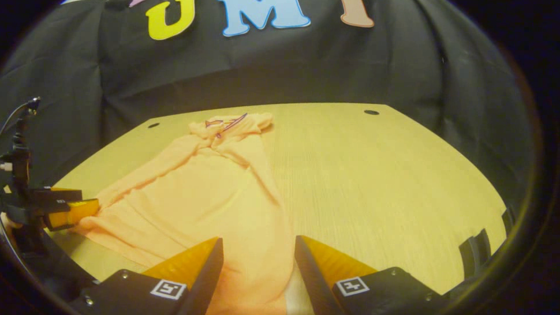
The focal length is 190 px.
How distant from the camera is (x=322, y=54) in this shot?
0.596 metres

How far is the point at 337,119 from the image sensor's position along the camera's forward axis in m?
0.520

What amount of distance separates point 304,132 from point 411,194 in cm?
28.9

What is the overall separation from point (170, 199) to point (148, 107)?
2.634ft

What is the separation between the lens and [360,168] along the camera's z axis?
29.5 centimetres

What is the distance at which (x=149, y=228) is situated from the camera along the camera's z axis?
185mm

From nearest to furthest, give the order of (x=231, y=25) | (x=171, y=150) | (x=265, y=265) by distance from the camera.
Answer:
(x=265, y=265), (x=171, y=150), (x=231, y=25)

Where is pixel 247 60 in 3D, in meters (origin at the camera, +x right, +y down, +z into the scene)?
(-0.117, -0.437, 0.633)

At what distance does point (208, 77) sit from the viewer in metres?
0.673

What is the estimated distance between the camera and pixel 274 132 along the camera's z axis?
0.452 metres

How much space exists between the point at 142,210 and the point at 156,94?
0.773 meters

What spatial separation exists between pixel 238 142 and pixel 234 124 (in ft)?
0.159

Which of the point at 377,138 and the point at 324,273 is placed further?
the point at 377,138

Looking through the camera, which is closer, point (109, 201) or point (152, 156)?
point (109, 201)

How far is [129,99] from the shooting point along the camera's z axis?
0.708 meters

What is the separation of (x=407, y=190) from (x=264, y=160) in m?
0.249

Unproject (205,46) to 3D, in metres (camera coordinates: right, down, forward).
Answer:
(-0.297, -0.540, 0.601)

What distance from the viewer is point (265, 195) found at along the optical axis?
0.810ft

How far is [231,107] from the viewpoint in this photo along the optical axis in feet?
2.443

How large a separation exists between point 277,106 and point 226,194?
52.6cm

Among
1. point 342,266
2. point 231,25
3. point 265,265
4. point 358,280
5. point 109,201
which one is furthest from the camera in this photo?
point 231,25

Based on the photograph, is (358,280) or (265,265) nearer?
(358,280)

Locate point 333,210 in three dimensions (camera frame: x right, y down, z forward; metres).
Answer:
(0.069, 0.075, 0.220)
